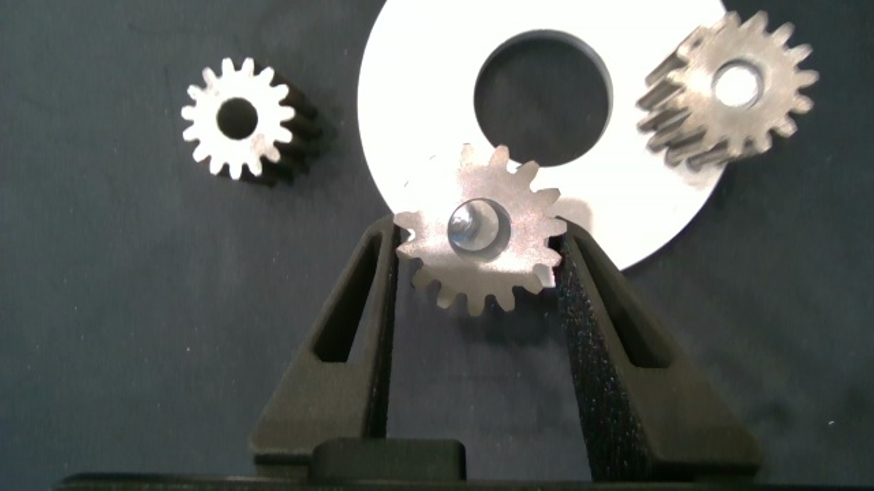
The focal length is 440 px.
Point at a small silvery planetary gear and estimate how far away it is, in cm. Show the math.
Pixel: (481, 225)
Endpoints: (413, 279), (544, 190)
Size in the image = √((544 − 413)² + (279 − 190)²) = 158 px
Real size ≈ 3.9 cm
Distance from the camera = focal length × real size ÷ size in the image = 440 × 3.9 ÷ 158 = 10.9 cm
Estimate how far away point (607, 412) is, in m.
0.082
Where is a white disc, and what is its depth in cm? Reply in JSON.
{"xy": [632, 198], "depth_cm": 16.3}
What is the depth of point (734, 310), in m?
0.169
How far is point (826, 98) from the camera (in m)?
0.162
